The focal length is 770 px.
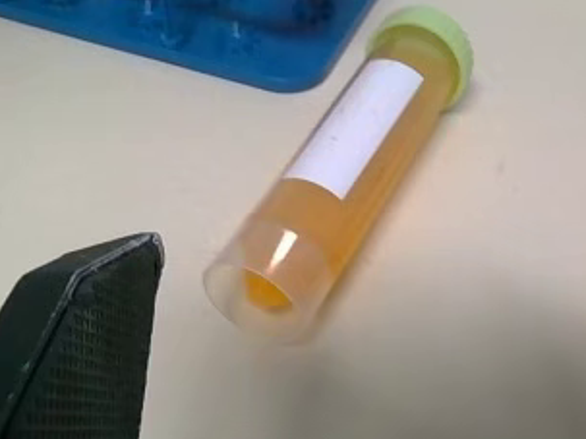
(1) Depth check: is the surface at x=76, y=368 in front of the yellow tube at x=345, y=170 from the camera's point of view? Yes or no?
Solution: Yes.
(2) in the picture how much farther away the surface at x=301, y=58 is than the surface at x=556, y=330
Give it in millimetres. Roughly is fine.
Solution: By about 69mm.
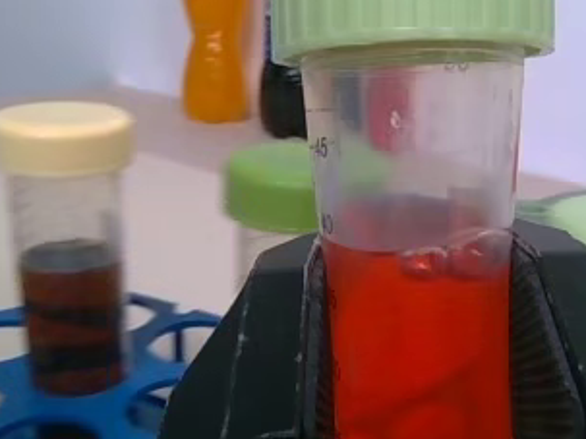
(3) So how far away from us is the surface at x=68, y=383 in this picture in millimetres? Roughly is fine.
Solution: About 210mm from the camera.
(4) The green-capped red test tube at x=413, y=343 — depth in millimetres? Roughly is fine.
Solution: It's 88mm away.
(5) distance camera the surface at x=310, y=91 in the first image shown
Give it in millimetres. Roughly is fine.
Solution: Approximately 254mm.
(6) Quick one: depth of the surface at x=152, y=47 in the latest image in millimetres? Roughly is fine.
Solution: 839mm.
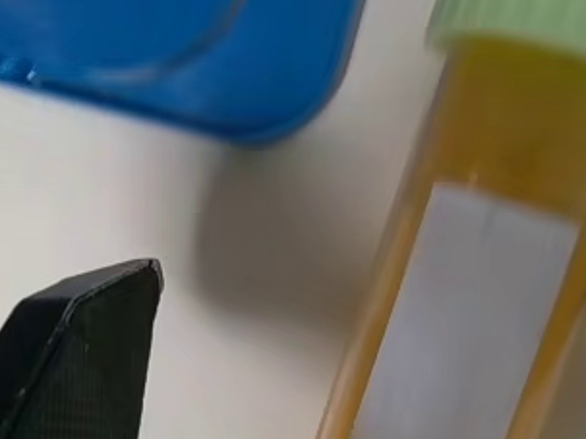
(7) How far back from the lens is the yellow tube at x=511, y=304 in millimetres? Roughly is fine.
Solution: It's 89mm away.
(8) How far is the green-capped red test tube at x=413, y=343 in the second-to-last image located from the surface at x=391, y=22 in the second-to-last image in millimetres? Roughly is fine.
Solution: roughly 36mm
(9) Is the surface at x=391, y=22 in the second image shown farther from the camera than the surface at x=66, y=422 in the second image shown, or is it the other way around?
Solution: The surface at x=66, y=422 in the second image shown is further.
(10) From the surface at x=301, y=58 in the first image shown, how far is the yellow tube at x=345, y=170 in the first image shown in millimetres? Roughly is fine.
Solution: 75mm
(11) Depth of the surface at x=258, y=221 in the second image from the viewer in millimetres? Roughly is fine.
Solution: It's about 160mm away.
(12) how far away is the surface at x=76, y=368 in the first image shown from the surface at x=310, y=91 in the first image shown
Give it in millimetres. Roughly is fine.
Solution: The distance is about 190mm.
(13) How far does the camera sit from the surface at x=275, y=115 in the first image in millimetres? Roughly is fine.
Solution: I'd say 246mm.
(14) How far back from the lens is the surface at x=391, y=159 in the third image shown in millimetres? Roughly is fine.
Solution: That's 115mm.
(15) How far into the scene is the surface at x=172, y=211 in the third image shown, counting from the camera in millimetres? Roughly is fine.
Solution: 124mm.
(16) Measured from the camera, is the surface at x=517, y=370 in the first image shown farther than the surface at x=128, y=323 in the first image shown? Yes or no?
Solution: Yes.
